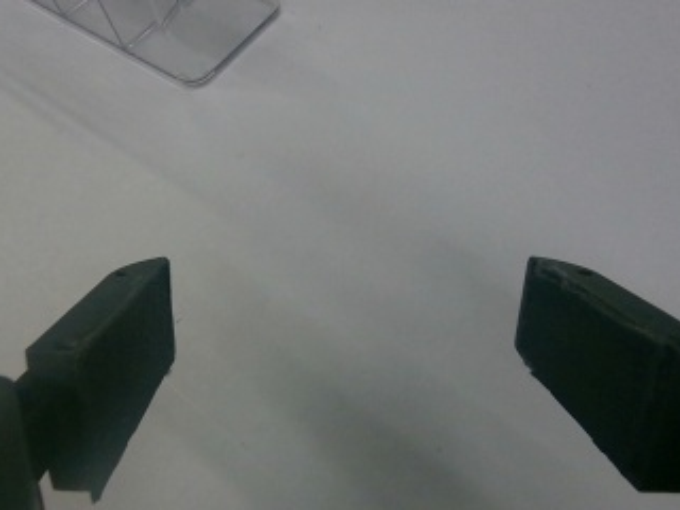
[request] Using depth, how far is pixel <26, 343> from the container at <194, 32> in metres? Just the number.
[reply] 0.14
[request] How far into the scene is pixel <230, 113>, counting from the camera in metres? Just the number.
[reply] 0.18
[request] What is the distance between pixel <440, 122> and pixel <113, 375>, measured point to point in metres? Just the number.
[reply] 0.14
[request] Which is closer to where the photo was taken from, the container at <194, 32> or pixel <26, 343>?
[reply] pixel <26, 343>
